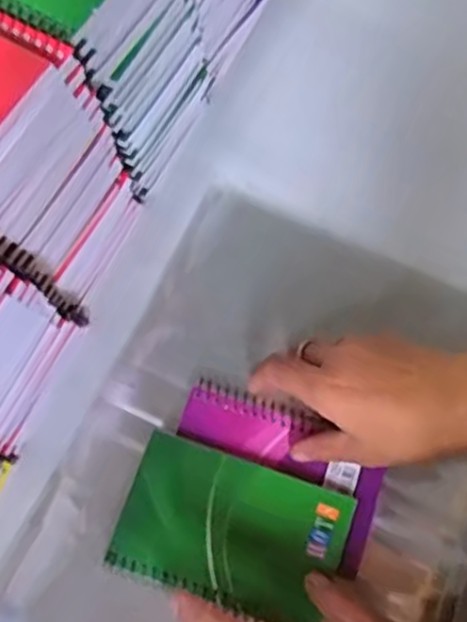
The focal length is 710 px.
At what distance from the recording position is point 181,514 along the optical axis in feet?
1.427

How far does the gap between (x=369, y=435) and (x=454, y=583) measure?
123 millimetres

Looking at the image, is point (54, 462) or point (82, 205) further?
point (54, 462)

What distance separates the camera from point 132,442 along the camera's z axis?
0.459 meters

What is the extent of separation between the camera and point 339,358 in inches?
15.20

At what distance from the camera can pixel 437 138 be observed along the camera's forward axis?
502 millimetres

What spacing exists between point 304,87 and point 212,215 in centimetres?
11.8

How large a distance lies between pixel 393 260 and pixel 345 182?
0.067m

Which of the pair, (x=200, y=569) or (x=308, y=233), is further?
(x=308, y=233)

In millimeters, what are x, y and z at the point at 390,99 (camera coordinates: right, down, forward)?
(115, -156, 507)

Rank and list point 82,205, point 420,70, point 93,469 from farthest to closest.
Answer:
point 420,70 > point 93,469 > point 82,205

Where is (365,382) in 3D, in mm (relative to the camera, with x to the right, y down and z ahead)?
(71, 38, 374)

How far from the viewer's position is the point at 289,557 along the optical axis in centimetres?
42.1

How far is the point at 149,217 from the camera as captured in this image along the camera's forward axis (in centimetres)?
49.9

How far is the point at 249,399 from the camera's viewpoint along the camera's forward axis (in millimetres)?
455

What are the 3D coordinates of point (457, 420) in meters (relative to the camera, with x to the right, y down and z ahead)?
(0.115, 0.056, 0.359)

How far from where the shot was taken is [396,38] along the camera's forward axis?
513 mm

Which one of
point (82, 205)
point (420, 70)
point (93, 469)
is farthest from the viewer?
point (420, 70)

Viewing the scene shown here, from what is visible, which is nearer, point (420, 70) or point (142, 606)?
point (142, 606)

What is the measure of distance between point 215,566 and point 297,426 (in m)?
0.094

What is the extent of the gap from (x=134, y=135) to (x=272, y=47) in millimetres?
150

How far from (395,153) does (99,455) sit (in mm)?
289

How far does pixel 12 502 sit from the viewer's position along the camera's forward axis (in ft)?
1.502
